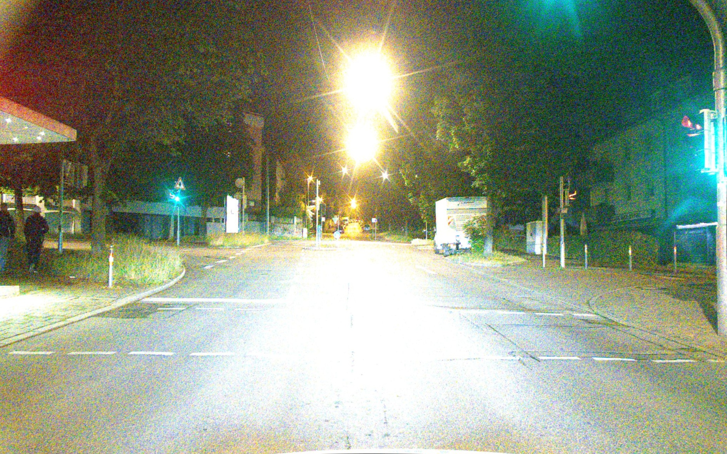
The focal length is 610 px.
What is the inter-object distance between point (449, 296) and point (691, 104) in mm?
26996

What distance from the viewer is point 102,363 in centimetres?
685

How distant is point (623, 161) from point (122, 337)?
133ft

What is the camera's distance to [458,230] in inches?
1246

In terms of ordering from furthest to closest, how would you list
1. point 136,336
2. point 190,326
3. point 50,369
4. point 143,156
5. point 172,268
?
point 143,156 > point 172,268 > point 190,326 > point 136,336 > point 50,369

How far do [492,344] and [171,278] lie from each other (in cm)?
1004

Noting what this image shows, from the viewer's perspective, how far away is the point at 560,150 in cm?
2714

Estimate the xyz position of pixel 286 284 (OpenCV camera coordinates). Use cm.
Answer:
(-218, 154, 1607)

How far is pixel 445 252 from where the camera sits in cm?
3345

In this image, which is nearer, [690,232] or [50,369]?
[50,369]

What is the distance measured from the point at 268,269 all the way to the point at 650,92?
30.3m

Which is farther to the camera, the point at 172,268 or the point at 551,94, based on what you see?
the point at 551,94

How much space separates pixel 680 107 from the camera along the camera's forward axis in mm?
35115

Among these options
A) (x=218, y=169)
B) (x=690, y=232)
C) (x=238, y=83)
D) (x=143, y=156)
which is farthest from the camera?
(x=218, y=169)

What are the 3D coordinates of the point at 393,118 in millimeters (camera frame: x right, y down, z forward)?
(1789, -7314, 44892)

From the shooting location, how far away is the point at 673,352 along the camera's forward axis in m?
7.85

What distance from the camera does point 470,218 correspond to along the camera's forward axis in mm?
31666

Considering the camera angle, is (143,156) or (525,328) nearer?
(525,328)

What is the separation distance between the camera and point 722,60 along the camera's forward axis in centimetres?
905

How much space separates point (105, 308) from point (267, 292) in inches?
160

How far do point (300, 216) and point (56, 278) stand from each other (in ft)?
197

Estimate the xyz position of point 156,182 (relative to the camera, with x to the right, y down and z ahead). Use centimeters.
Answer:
(-1547, -284, 4443)

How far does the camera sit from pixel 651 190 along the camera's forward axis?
39.3 meters
